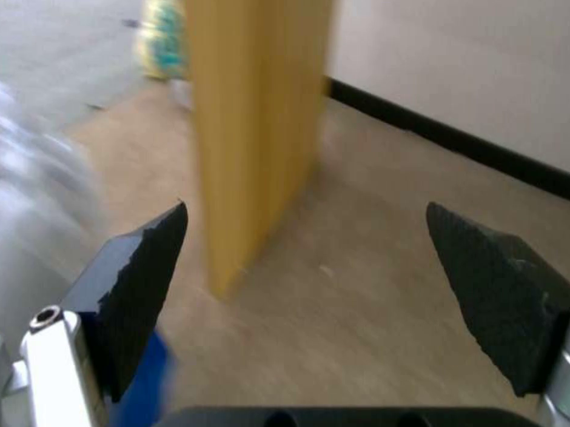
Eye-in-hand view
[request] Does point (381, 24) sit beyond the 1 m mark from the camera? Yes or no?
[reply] no
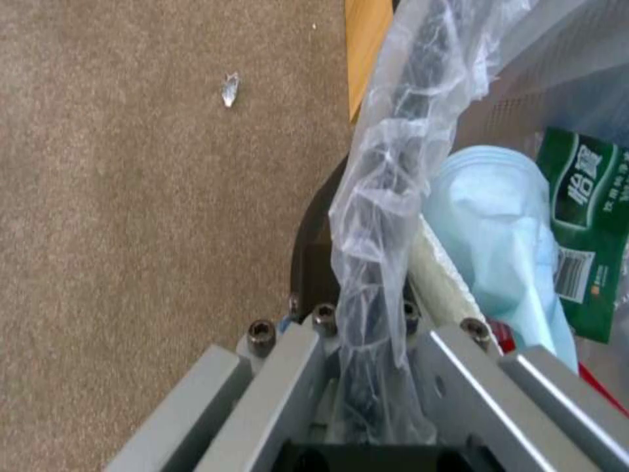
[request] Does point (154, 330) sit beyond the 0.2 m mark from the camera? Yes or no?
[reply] yes
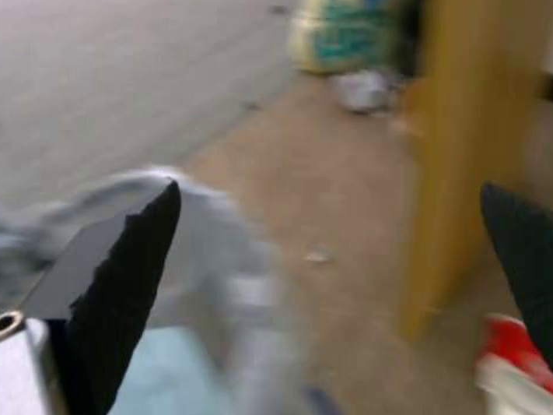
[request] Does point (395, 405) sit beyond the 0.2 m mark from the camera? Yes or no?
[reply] yes
